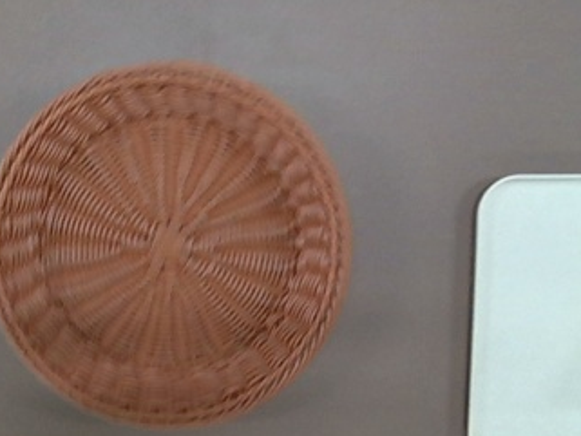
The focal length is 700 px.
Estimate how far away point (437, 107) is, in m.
0.603
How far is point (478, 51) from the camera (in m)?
0.597
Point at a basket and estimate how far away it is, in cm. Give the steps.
Pixel: (165, 241)
Edges: (155, 63), (175, 425)
Size in the image = √((175 - 155)² + (425 - 63)²) = 363 px
True size ≈ 29.0 cm
Distance from the camera = focal length × true size / size in the image = 700 × 29.0 / 363 = 55.9 cm
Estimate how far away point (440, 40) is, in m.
0.595
